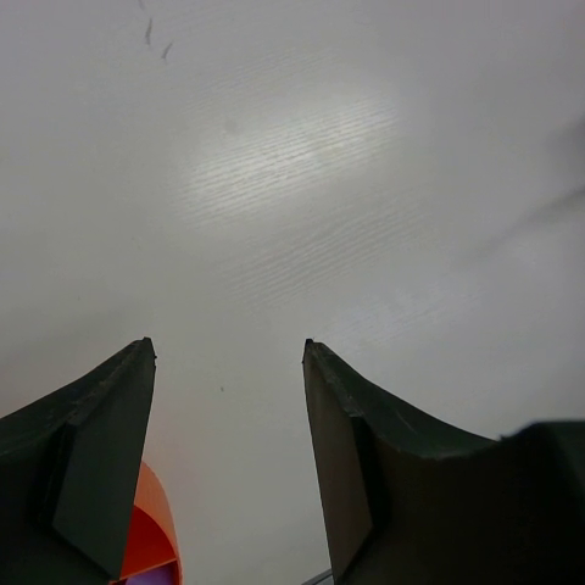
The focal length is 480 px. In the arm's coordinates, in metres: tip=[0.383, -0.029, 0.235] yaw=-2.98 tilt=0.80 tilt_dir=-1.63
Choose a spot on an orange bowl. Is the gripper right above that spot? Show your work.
Orange bowl: at (152, 536)
Going straight down, the gripper lands at: (174, 291)
Gap right in the picture ≈ -0.023 m
Gap up in the picture ≈ -0.158 m
Picture right, in the arm's axes = (cos(yaw), sin(yaw)) = (cos(-2.98), sin(-2.98)) = (-0.987, -0.161)
Picture up, in the arm's axes = (-sin(yaw), cos(yaw)) = (0.161, -0.987)
Move = gap right * picture right + gap up * picture up = -0.023 * (-0.987, -0.161) + (-0.158) * (0.161, -0.987) = (-0.003, 0.160) m
Target = tip + move = (0.383, -0.029) + (-0.003, 0.160) = (0.380, 0.131) m
Distance to move = sqrt((-0.003)^2 + 0.160^2) = 0.160 m
Lined up (within 0.02 m)? 0.160 >= 0.02, so no
